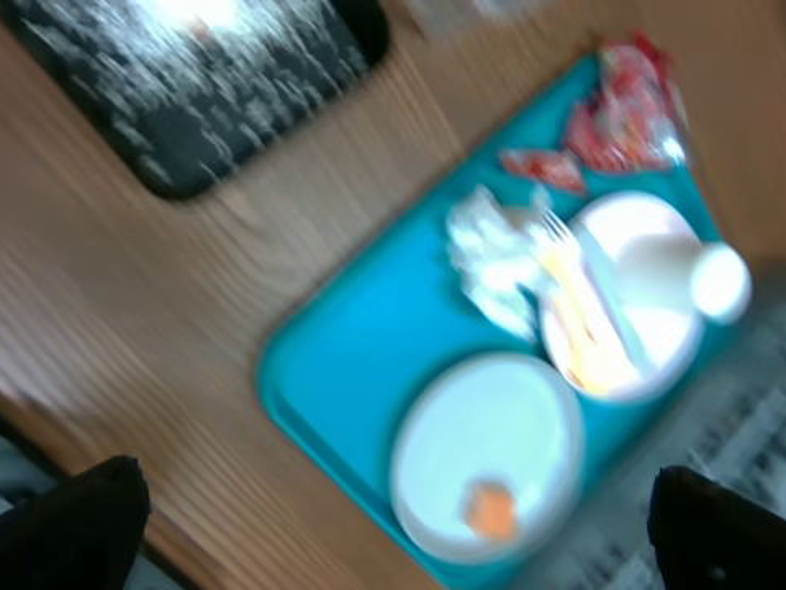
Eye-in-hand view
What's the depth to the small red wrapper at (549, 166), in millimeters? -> I'd say 422 millimeters.
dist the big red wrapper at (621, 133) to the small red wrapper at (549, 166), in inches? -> Best guess: 2.9 inches.
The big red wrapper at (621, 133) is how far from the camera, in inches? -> I'd estimate 17.2 inches.
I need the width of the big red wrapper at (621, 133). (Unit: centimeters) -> Approximately 8.9 centimeters.
